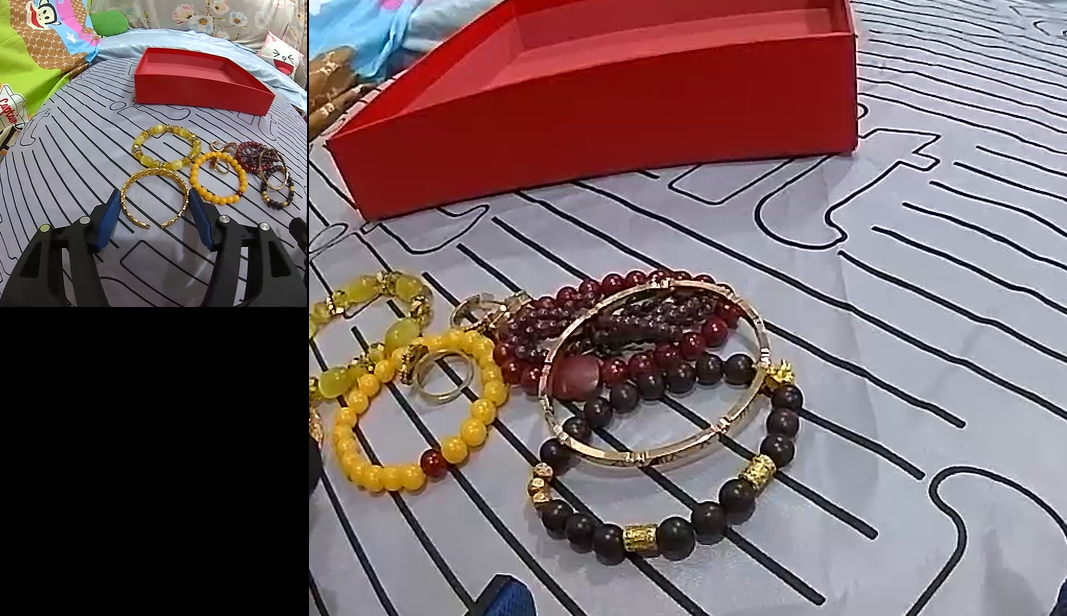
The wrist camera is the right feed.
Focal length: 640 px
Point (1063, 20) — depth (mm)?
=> around 378 millimeters
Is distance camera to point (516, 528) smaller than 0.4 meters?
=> yep
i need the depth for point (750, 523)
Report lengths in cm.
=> around 14 centimeters
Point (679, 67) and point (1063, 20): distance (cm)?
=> around 33 centimeters
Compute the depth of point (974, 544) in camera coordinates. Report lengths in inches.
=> around 5 inches
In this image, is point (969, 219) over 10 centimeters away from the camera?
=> yep
